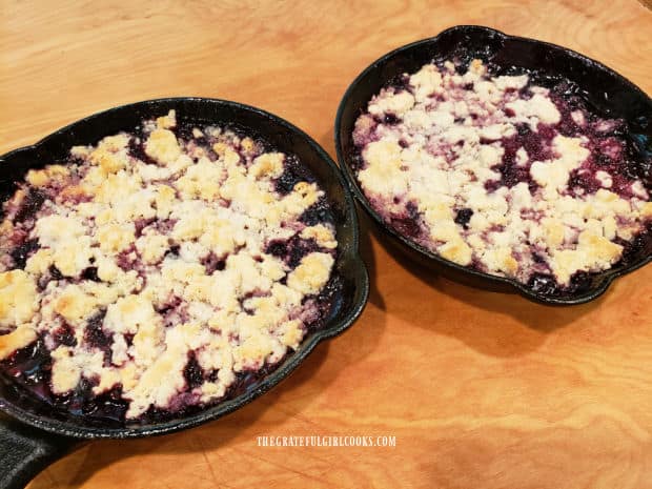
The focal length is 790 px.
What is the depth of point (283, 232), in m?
0.334
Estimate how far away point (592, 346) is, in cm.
34.0
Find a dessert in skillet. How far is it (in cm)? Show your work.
Location: (503, 174)
Edges: (358, 121), (648, 228)
Apparent size = sqrt((648 - 358)^2 + (228 - 121)^2) = 309 px
Physical size: about 14.0 cm
Depth = focal length * physical size / apparent size = 790 * 14.0 / 309 = 35.8 cm
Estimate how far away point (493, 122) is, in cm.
37.8
